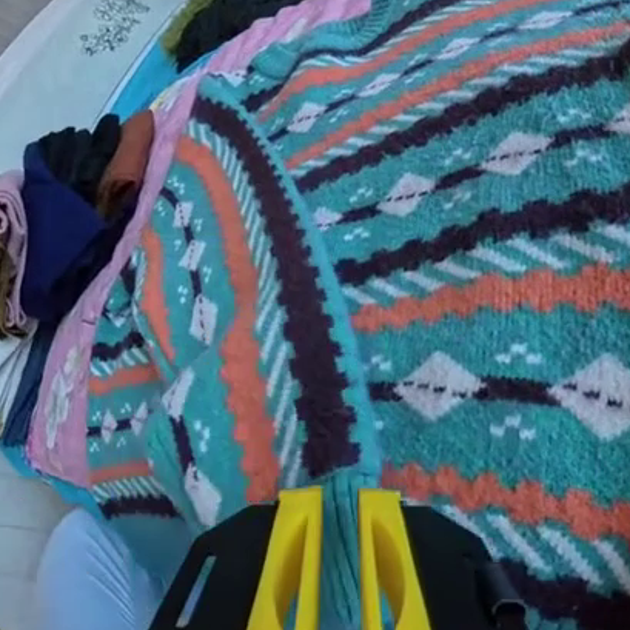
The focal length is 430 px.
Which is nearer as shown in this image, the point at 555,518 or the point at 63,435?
the point at 555,518

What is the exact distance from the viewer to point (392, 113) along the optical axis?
0.268 metres

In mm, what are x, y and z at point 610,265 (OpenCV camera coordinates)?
(102, -25, 138)

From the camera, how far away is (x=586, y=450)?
0.118 m

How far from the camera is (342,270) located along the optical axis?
0.241 meters

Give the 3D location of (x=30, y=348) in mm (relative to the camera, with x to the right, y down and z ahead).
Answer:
(-497, 21, 688)

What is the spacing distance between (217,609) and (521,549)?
0.338ft

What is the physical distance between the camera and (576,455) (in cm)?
11.9

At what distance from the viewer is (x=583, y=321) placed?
137 millimetres

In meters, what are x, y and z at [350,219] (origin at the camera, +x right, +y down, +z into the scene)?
(0.019, -0.055, 0.255)

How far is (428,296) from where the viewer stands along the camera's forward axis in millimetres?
190

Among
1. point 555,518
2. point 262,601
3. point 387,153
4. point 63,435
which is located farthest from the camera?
point 63,435

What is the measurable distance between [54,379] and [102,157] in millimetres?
336

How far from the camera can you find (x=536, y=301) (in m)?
0.153

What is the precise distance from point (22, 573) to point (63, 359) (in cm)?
92.5

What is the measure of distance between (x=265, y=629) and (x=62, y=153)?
72.0 centimetres

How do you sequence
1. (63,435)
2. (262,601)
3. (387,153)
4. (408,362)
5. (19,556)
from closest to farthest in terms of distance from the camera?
(262,601), (408,362), (387,153), (63,435), (19,556)

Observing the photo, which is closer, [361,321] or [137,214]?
[361,321]

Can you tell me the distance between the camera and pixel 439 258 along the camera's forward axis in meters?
0.197

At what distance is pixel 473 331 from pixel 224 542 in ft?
0.399

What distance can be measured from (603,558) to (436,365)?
0.305ft

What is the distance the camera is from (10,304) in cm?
57.9

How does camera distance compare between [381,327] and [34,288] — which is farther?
[34,288]
